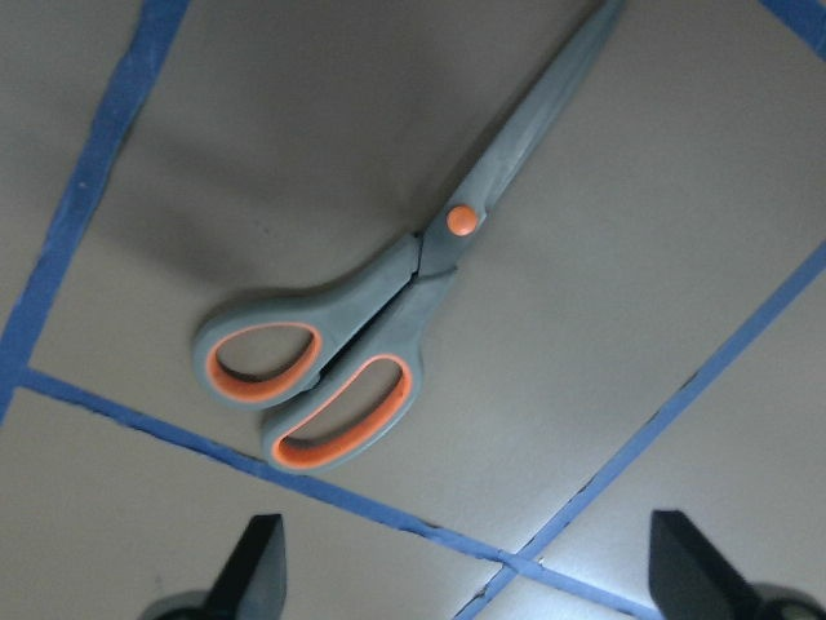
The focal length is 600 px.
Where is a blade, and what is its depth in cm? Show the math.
Location: (518, 138)
Endpoints: (504, 125), (535, 147)
Apparent span = √((535 - 504)² + (147 - 125)²) = 38 px
True span ≈ 1.3 cm
Depth = focal length × true span / apparent span = 600 × 1.3 / 38 = 20.5 cm
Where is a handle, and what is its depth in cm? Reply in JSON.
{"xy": [391, 339], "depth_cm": 21.6}
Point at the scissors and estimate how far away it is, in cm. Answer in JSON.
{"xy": [365, 322], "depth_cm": 21.2}
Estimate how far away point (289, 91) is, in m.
0.181
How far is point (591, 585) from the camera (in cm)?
30.7
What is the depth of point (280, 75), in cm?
17.8
